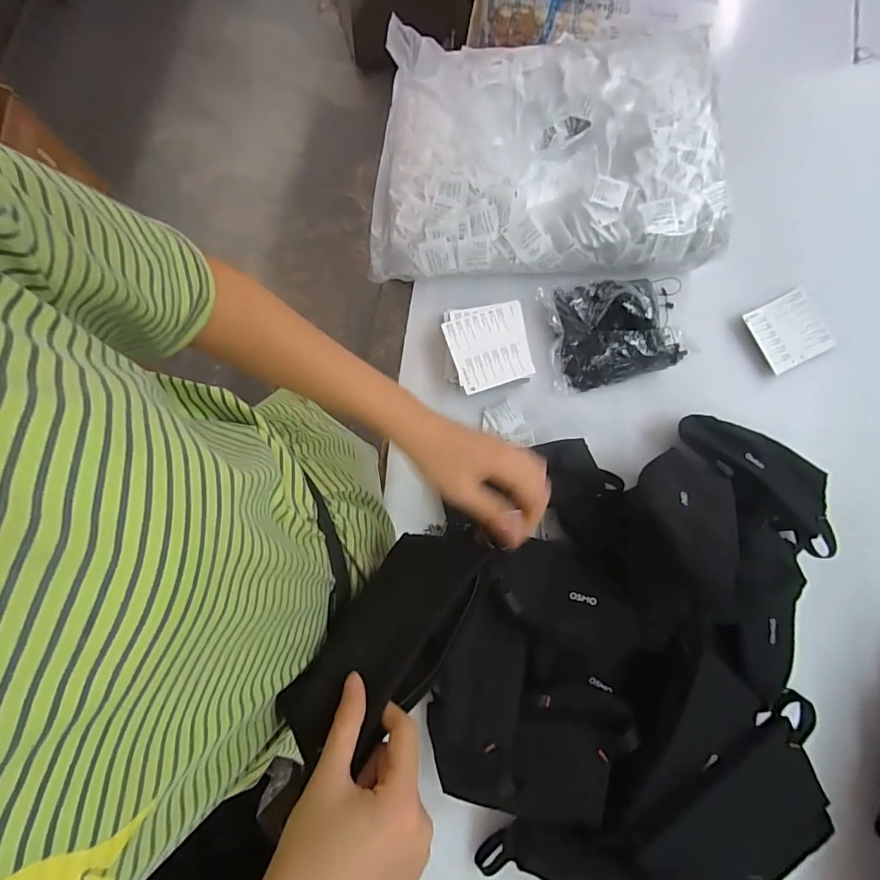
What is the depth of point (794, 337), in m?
0.609
